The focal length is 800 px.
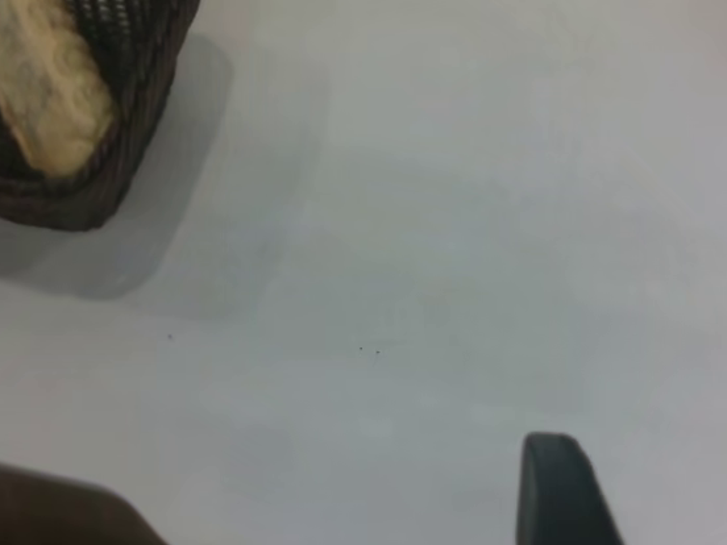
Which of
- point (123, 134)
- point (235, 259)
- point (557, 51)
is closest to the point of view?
point (123, 134)

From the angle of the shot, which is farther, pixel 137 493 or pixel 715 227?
pixel 715 227

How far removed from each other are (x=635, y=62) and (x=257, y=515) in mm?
394

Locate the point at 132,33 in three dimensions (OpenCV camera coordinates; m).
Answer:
(-0.147, -0.152, 0.518)

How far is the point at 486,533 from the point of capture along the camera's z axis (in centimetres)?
41.3

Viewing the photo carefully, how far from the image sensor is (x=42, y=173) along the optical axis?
1.469 ft

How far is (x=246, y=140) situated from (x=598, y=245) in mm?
230

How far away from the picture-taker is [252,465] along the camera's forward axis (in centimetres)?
42.1

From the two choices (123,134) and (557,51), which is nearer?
(123,134)

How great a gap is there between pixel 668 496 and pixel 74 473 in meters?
0.312

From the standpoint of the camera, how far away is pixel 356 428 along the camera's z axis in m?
0.433

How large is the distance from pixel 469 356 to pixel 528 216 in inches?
4.06

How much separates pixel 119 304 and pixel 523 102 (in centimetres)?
29.2

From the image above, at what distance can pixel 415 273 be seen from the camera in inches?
18.85

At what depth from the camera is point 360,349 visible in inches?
17.90

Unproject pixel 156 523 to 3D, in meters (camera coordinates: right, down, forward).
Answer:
(-0.105, 0.127, 0.405)

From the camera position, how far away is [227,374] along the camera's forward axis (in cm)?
44.2

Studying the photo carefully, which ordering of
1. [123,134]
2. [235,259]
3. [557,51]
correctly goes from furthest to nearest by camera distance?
[557,51] > [235,259] > [123,134]

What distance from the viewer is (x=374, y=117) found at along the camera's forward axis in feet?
1.731

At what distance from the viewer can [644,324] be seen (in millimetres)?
473

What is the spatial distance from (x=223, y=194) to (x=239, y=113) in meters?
0.061

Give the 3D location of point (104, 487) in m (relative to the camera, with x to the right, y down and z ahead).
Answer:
(-0.133, 0.111, 0.411)

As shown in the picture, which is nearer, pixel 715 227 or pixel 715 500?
pixel 715 500
